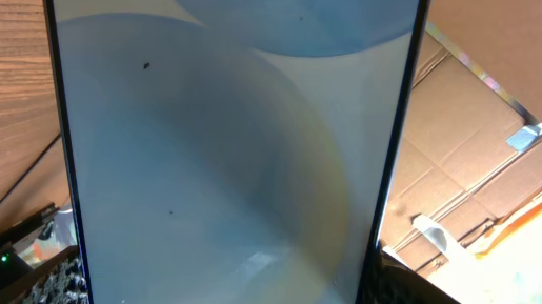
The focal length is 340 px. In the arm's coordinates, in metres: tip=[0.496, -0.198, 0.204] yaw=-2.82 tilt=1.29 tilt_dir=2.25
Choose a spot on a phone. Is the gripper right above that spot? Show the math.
Phone: pixel (234, 56)
Spot straight below the gripper: (228, 263)
Offset right in the picture ~ 0.041 m
Offset up in the picture ~ 0.024 m
Picture right, in the arm's axes = (cos(yaw), sin(yaw)) = (cos(-2.82), sin(-2.82)) = (-0.949, -0.316)
Picture up, in the arm's axes = (-sin(yaw), cos(yaw)) = (0.316, -0.949)
Move = offset right * picture right + offset up * picture up = 0.041 * (-0.949, -0.316) + 0.024 * (0.316, -0.949) = (-0.031, -0.036) m
Target = tip + move = (0.496, -0.198) + (-0.031, -0.036) = (0.465, -0.234) m
Length of the move = sqrt((-0.031)**2 + (-0.036)**2) = 0.048 m
Lined up (within 0.02 m)? 0.048 >= 0.02, so no
